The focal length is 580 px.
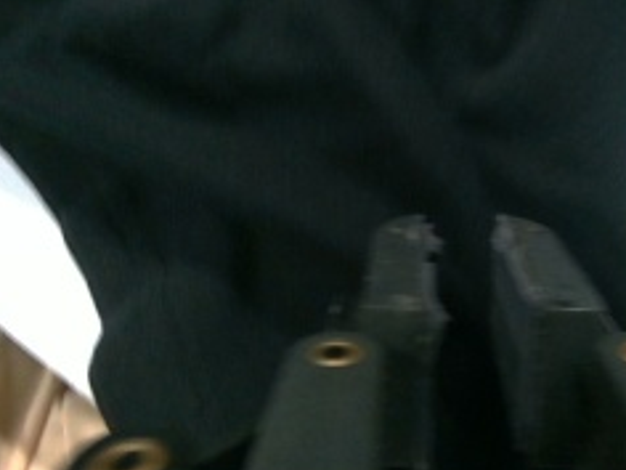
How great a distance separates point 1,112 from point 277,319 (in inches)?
4.56

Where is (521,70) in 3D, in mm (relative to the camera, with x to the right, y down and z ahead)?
(57, -45, 150)

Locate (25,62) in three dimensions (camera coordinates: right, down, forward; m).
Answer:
(-0.089, -0.054, 0.197)

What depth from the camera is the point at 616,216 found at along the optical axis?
0.127 meters

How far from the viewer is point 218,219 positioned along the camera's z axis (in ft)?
0.523

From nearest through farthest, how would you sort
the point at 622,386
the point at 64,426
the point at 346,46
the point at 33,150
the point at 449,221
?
the point at 622,386
the point at 449,221
the point at 346,46
the point at 33,150
the point at 64,426

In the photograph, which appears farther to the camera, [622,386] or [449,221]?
[449,221]

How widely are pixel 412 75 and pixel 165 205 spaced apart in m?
0.078

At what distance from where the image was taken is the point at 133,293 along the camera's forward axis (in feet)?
0.506

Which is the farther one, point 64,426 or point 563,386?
point 64,426

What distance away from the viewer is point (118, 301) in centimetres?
15.4

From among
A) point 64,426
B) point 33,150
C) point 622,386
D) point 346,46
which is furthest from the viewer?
point 64,426

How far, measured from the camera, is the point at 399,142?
0.496 ft

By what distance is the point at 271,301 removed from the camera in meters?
0.144

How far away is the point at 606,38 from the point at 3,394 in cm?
25.8

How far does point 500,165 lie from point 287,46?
7.1cm

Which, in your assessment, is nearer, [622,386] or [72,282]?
[622,386]

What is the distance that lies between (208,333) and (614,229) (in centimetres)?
9.8

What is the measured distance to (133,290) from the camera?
155 mm

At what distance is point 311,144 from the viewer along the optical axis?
0.164 metres

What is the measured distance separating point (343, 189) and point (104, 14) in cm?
9.9

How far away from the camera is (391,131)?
153 mm

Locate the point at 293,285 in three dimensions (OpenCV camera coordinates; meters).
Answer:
(-0.004, 0.012, 0.144)
